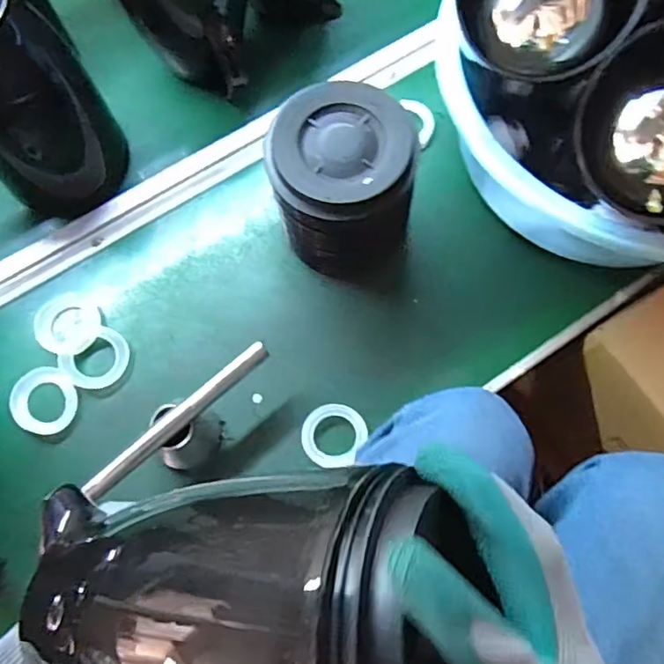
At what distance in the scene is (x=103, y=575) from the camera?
0.926 feet

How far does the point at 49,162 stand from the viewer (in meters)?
0.546

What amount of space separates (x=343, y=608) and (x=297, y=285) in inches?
16.28

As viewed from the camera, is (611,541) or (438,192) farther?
(438,192)

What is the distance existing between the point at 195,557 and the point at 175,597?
2.2 cm

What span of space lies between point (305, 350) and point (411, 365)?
0.103 metres

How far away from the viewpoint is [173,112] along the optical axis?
0.637 m

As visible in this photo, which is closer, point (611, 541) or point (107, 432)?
point (611, 541)

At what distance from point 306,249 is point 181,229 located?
5.31 inches

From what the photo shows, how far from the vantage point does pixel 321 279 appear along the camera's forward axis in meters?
0.567

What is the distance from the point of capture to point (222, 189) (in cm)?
59.9

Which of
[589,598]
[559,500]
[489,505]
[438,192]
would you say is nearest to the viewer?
[489,505]

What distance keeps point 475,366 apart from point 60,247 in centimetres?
42.8

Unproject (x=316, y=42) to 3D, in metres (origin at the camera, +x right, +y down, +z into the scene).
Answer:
(-0.018, -0.343, 0.681)

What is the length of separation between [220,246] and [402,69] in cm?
28.5

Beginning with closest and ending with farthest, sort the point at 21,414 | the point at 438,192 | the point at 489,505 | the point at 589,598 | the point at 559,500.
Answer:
the point at 489,505 < the point at 589,598 < the point at 559,500 < the point at 21,414 < the point at 438,192

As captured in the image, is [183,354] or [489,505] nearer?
[489,505]

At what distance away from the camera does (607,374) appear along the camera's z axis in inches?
22.01

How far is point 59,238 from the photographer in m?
0.578

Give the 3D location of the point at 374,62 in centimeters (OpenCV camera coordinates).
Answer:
(4.8, -30.1, 64.3)

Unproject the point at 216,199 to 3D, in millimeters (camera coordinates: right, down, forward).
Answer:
(-120, -138, 598)

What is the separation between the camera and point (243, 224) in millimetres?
592

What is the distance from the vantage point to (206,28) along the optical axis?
0.533 m
